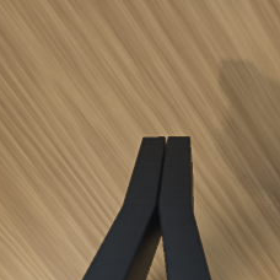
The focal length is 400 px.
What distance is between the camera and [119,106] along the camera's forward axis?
0.266 metres

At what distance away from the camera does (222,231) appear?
28.6cm

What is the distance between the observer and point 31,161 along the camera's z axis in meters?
0.320

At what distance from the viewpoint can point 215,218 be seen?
28.2 cm
